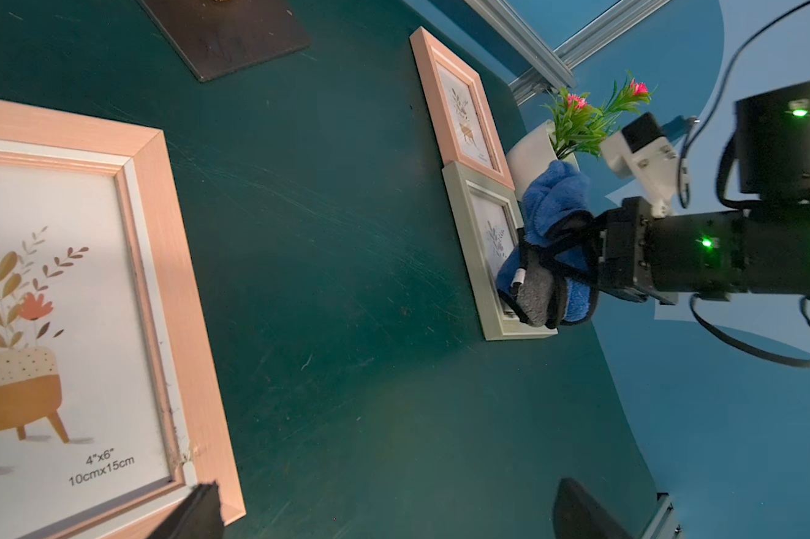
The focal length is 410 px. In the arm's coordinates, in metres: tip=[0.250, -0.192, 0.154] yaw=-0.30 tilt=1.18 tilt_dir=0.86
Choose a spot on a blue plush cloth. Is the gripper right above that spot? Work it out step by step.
Blue plush cloth: pixel (556, 196)
Where the gripper would land: (169, 484)
Offset right in the picture ≈ 0.244 m
Offset up in the picture ≈ 0.216 m
Picture right, in the arm's axes = (cos(yaw), sin(yaw)) = (cos(-0.30), sin(-0.30)) = (0.955, -0.296)
Picture up, in the arm's axes = (-sin(yaw), cos(yaw)) = (0.296, 0.955)
Move = offset right × picture right + offset up × picture up = 0.244 × (0.955, -0.296) + 0.216 × (0.296, 0.955) = (0.297, 0.134) m
New position = tip + move = (0.250, -0.192) + (0.297, 0.134) = (0.547, -0.058) m
Distance to move = √(0.297² + 0.134²) = 0.326 m
Lined up (within 0.02 m)? 0.326 ≥ 0.02, so no
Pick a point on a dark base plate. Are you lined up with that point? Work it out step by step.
Dark base plate: pixel (225, 35)
Where the gripper would land: (169, 484)
Offset right in the picture ≈ -0.033 m, after correcting for the viewing angle (in raw pixels, the point is right of the landing spot)
Offset up in the picture ≈ 0.260 m
Picture right, in the arm's axes = (cos(yaw), sin(yaw)) = (cos(-0.30), sin(-0.30)) = (0.955, -0.296)
Picture up, in the arm's axes = (-sin(yaw), cos(yaw)) = (0.296, 0.955)
Move = offset right × picture right + offset up × picture up = -0.033 × (0.955, -0.296) + 0.260 × (0.296, 0.955) = (0.045, 0.258) m
New position = tip + move = (0.250, -0.192) + (0.045, 0.258) = (0.295, 0.066) m
Distance to move = √(0.045² + 0.258²) = 0.262 m
Lined up (within 0.02 m)? 0.262 ≥ 0.02, so no
